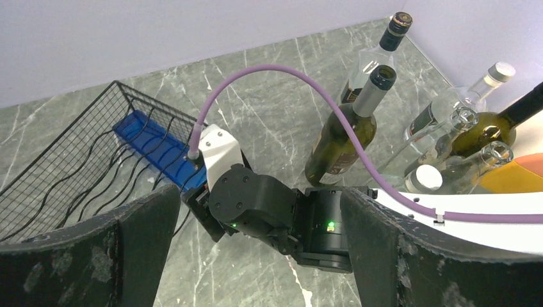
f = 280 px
Query: what is distance of the white cap at pixel (423, 179) to the camera
Answer in mm.
Result: In camera coordinates, the white cap at pixel (423, 179) has a depth of 328 mm.
Query: Can the hand, opened 55 mm, get around the black cap at pixel (383, 73)? True or false?
Result: true
Query: Judging from the image, how far is the black cap at pixel (383, 73) from the dark green wine bottle at pixel (494, 128)? Answer in mm.
Result: Straight-line distance, the black cap at pixel (383, 73) to the dark green wine bottle at pixel (494, 128): 223 mm.
Query: Work out which of the black cap at pixel (383, 73) and the dark green wine bottle at pixel (494, 128) is closer to the camera.
Result: Depth-wise, of the black cap at pixel (383, 73) and the dark green wine bottle at pixel (494, 128), the nearer is the black cap.
